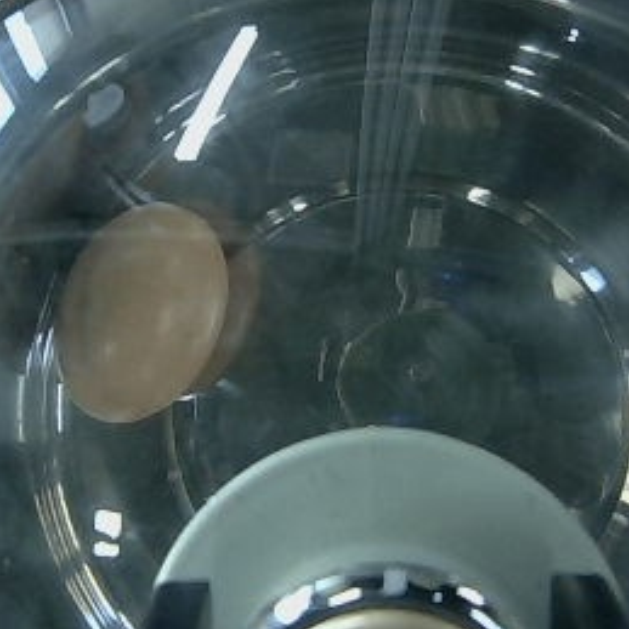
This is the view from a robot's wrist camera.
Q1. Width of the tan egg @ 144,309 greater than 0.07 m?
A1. No

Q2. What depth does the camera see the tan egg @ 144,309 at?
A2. The tan egg @ 144,309 sits about 0.264 m away.

